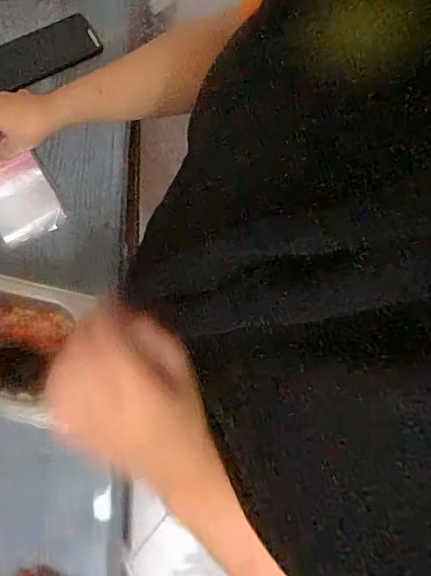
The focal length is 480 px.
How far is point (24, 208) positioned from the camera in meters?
0.522

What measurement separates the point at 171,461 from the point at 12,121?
35.9 cm

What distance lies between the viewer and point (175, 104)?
438mm

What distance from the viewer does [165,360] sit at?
313mm

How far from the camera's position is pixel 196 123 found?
11.62 inches

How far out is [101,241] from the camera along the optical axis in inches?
21.45

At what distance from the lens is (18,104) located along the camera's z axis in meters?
0.458

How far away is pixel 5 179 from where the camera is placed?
1.701ft

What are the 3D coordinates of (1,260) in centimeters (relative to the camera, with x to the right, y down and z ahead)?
(-24.2, -3.4, 50.8)

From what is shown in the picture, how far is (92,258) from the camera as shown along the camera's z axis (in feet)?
1.771

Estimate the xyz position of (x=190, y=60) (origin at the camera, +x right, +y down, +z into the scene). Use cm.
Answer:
(-2.4, -21.6, 41.1)

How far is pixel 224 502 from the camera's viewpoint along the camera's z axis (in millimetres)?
304

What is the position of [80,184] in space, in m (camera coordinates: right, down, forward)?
(-0.166, -0.129, 0.544)
